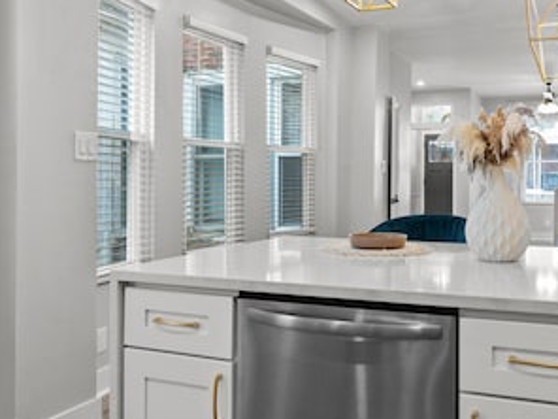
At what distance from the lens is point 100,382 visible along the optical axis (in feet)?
11.6

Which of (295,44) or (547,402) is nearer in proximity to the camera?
(547,402)

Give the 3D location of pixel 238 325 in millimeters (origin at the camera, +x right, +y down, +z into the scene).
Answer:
(-98, 304, 1702)

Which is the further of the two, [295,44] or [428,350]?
[295,44]

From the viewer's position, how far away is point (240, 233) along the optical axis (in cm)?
495

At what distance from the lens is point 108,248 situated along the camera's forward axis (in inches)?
144

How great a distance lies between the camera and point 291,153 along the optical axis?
18.3 ft

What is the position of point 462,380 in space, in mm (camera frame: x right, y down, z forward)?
(426, 393, 1409)

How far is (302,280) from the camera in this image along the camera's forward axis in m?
1.62

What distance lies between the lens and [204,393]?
5.76 feet

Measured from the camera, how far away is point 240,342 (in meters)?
1.70

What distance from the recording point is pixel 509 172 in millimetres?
1836

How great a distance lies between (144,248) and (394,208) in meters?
4.73

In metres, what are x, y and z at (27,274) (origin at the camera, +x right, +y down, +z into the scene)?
(-0.98, 0.25, 2.67)

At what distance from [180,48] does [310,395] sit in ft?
9.84

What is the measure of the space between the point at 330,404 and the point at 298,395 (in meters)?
0.09

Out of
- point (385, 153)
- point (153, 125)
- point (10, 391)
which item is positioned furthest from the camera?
point (385, 153)

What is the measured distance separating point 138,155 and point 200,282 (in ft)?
7.33

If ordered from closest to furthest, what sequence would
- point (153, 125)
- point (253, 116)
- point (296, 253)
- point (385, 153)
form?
point (296, 253), point (153, 125), point (253, 116), point (385, 153)

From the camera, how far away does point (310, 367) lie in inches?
62.7

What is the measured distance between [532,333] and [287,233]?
427 cm

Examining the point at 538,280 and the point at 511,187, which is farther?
the point at 511,187

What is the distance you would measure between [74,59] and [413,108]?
8956mm
